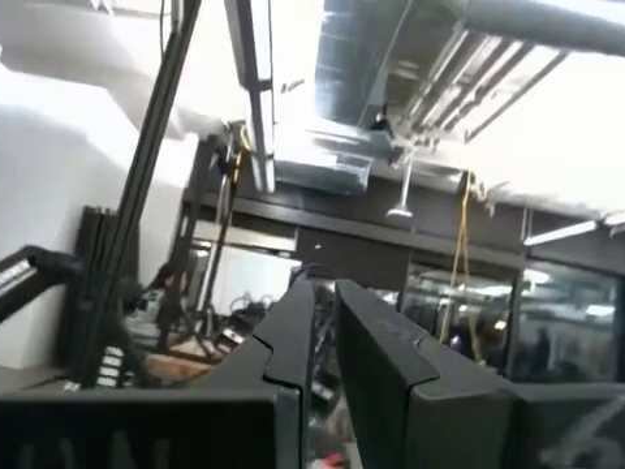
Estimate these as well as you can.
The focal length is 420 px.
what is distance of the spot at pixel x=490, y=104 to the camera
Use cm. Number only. 309.8
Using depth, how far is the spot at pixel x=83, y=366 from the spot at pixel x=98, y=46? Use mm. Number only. 3271
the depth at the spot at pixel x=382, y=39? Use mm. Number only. 2353
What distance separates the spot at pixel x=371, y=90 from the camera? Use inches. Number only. 112.5
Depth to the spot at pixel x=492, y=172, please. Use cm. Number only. 406.1
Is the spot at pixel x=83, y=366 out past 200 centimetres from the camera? No.
